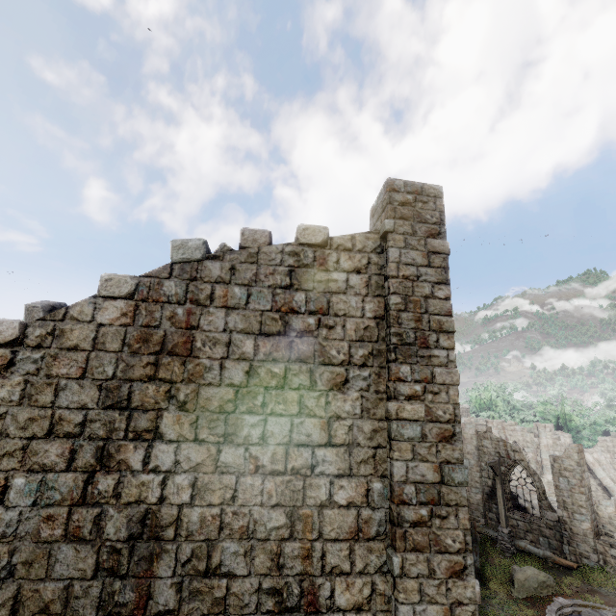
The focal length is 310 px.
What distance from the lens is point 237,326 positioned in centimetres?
580

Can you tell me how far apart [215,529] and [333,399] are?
9.15 feet

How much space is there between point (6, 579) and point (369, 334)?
6689mm

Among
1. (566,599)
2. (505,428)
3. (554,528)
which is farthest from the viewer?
(505,428)

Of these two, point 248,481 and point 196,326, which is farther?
point 196,326

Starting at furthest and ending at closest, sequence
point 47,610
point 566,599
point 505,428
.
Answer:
1. point 505,428
2. point 566,599
3. point 47,610

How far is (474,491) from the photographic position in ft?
66.8

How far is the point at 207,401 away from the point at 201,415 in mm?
236

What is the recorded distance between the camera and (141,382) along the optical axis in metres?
5.34

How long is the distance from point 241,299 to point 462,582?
5.95m

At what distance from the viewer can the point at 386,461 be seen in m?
5.51

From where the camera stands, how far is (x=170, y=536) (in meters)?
4.81

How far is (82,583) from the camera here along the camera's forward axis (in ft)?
14.9

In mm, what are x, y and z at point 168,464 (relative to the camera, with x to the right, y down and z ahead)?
(-2295, 2581, 5082)

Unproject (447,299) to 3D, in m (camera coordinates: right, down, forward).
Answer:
(2.78, -0.16, 6.16)

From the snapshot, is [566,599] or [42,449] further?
[566,599]

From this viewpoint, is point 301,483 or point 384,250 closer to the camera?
point 301,483

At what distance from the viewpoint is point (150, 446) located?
5.12 m

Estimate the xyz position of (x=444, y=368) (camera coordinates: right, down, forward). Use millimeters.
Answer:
(2555, 1128, 5777)

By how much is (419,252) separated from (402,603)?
595 cm

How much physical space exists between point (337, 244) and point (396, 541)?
5363 millimetres

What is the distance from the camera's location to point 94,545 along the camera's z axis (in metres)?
4.67

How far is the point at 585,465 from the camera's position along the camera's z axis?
17.2 meters
